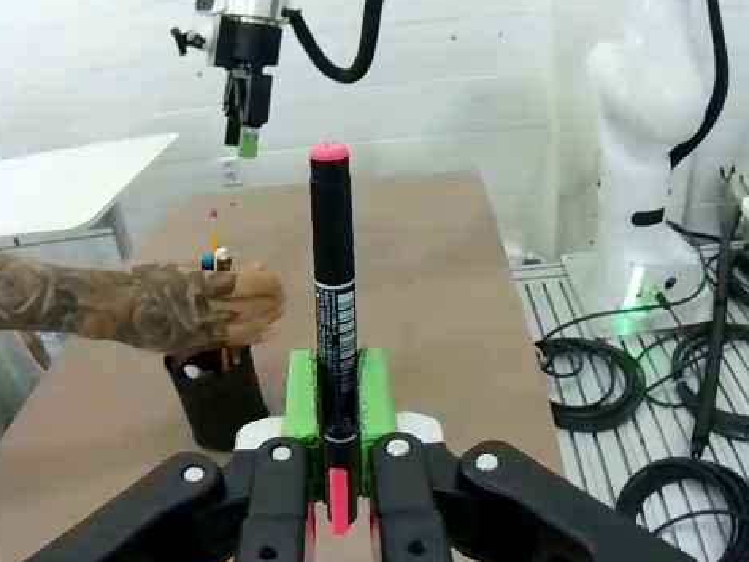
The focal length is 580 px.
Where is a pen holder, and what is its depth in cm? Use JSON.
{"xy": [221, 402], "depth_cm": 49.6}
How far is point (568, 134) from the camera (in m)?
1.81
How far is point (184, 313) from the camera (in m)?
0.47
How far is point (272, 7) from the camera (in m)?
0.66
